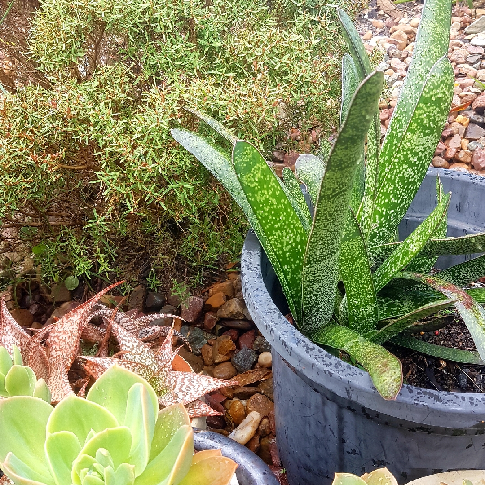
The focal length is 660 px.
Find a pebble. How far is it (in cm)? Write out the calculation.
Position in the image: (246, 428)
Endpoints: (235, 441), (259, 413)
Apparent size = √((259 - 235)² + (441 - 413)²) = 37 px
Actual size ≈ 3.8 cm
Distance from the camera = focal length · actual size / apparent size = 660 · 3.8 / 37 = 67.8 cm
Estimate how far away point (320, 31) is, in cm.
70.9
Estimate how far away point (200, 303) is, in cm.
83.6
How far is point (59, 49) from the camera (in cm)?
64.3
